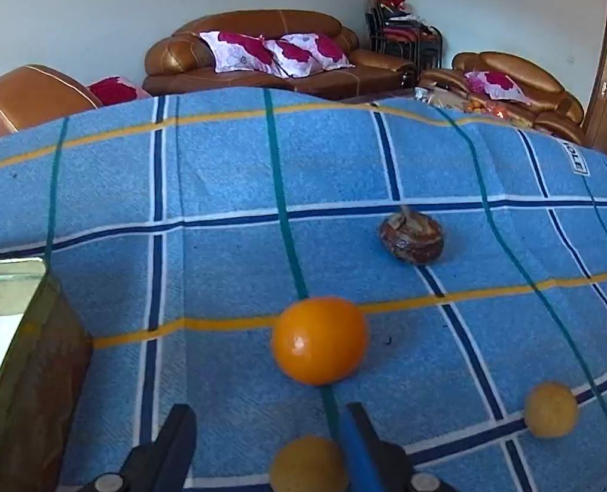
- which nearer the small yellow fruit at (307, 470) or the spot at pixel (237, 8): The small yellow fruit at (307, 470).
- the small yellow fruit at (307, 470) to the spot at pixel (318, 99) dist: 24.0 cm.
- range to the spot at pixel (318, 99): 25.8 cm.
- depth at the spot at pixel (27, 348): 10.0 cm.
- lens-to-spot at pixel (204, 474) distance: 10.8 cm.
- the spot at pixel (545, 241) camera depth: 24.7 cm.
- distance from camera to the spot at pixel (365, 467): 8.1 cm.
